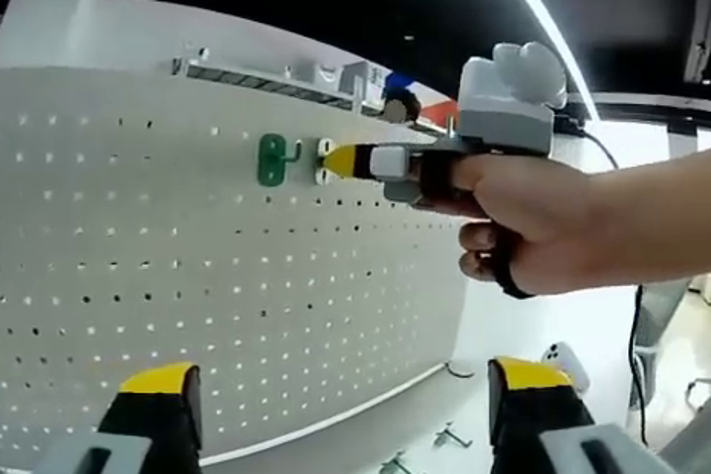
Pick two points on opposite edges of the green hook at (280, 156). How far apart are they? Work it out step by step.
True size ≈ 4.2 cm
Edge pixels: (280, 135), (280, 184)
Size in the image = 184 - 135 = 49 px
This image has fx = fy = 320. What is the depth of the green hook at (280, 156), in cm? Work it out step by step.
Depth = focal length · true size / size in the image = 320 · 4.2 / 49 = 27.4 cm
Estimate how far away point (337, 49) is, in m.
3.112
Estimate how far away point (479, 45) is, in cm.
305.1
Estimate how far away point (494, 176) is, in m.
0.168
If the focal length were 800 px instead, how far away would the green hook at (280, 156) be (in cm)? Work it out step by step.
Depth = focal length · true size / size in the image = 800 · 4.2 / 49 = 68.6 cm
